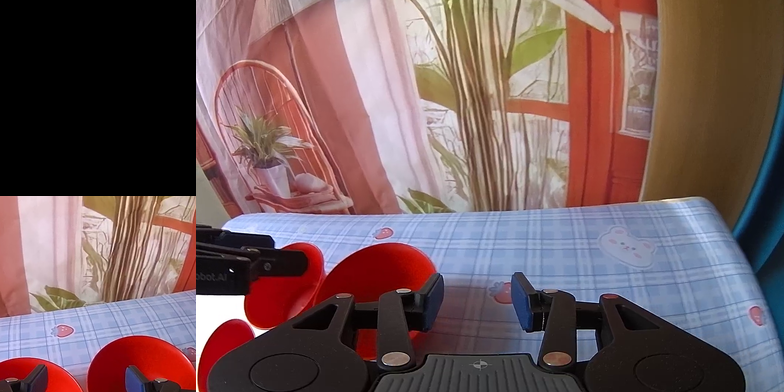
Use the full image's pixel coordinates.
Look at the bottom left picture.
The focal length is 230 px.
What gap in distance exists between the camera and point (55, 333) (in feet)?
1.054

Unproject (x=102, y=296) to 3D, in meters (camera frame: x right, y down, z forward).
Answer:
(0.008, 0.004, 0.468)

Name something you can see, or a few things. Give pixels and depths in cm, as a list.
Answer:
- blue checked tablecloth [121,322]: 34.3 cm

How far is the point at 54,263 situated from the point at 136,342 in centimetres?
21.6

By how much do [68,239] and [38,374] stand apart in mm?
291

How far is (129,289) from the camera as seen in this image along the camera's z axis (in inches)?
18.46

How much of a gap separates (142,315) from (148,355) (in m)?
0.114

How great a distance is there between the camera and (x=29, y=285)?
0.421 meters

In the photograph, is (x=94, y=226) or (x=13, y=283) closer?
(x=94, y=226)

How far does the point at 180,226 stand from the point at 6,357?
350 mm

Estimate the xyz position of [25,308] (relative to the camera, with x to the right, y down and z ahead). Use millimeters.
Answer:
(-147, 29, 454)

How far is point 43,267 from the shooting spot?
0.401 meters

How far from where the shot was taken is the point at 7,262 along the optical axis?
382 millimetres

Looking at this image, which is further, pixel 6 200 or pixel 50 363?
pixel 6 200

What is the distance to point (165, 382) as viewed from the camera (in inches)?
3.74

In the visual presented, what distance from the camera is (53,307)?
45.9 cm

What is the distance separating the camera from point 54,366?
0.731ft

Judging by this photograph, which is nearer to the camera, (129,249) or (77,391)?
(77,391)
